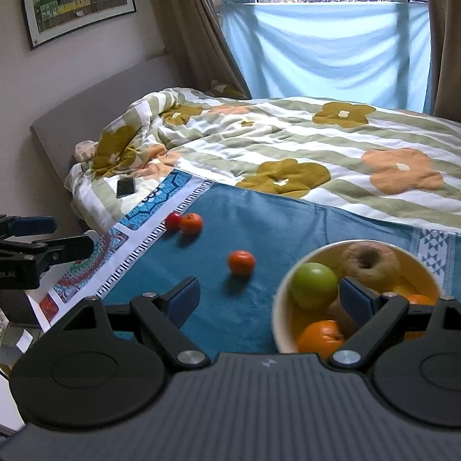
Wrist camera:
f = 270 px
1. Is the blue cloth at (367, 51) closest to the right or left edge of the photo?
Right
2. Should a rope on the blue cloth at (367, 51) be pulled rightwards to centre it in the frame?
No
3. From the camera's view, which side of the small red tomato at (241, 263) should you push, right or left, to slide it toward the green apple?
Left
4. A bar sliding in from the right side of the image would reach which one last, the green apple or the small red tomato at (241, 263)?
The small red tomato
